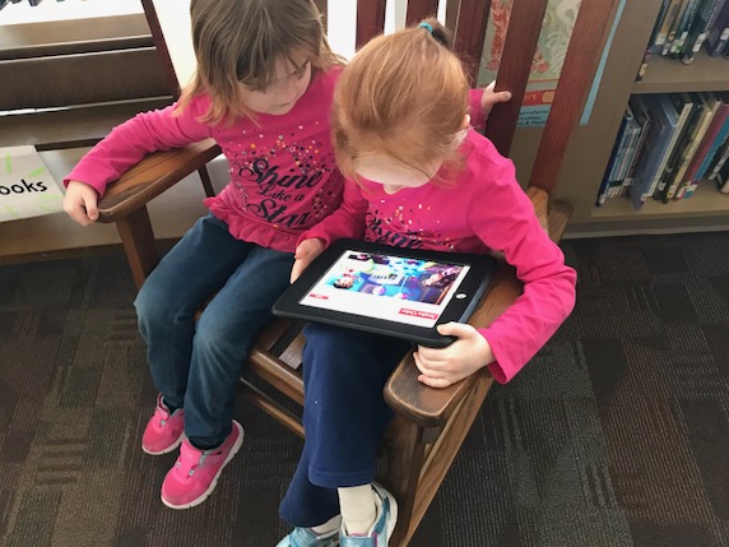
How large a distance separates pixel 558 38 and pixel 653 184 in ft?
1.66

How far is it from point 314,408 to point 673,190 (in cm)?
112

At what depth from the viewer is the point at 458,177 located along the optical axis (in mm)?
743

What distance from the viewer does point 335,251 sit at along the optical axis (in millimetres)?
810

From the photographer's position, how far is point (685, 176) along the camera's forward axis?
141cm

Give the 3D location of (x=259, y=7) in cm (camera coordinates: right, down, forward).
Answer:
(-12, -31, 68)

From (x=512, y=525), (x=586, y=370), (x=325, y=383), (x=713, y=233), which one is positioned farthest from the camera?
(x=713, y=233)

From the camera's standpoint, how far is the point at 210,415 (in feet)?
3.20

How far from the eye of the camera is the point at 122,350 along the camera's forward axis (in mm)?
1340

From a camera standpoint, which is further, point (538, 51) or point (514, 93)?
point (538, 51)

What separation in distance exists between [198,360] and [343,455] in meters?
0.31

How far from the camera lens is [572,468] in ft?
3.73

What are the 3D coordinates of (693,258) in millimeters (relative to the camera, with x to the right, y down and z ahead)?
(820, -39, 1485)

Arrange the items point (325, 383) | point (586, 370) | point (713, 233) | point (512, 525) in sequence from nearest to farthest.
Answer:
point (325, 383)
point (512, 525)
point (586, 370)
point (713, 233)

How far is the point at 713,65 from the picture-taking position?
120cm

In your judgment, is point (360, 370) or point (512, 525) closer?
point (360, 370)

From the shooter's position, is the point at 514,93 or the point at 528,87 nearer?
the point at 514,93

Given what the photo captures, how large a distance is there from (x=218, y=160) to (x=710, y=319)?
4.08ft

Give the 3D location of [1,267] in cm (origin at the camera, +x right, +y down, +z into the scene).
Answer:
(-96, -2, 153)

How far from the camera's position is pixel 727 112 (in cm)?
127

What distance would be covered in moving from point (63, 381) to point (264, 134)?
0.79 m

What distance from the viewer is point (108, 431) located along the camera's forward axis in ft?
3.97

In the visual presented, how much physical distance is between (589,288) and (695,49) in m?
0.56
